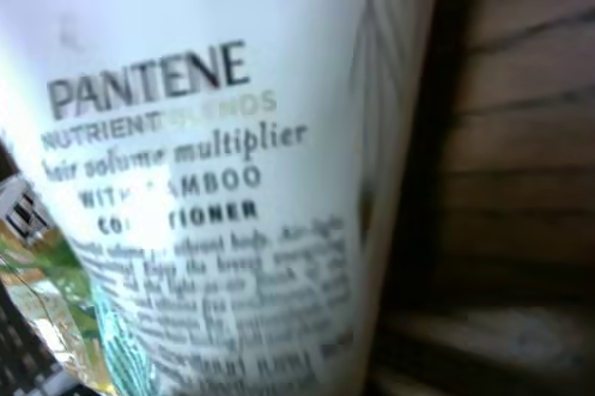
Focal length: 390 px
<question>Looking through the wrist camera, do I go up or down to face the tube head-on? Return JSON.</question>
<answer>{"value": "up"}</answer>
<question>Compute the lateral displacement of the tube from the center of the fingertips. Use cm. Return JSON. Positive means right.</question>
<answer>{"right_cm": -0.9}</answer>
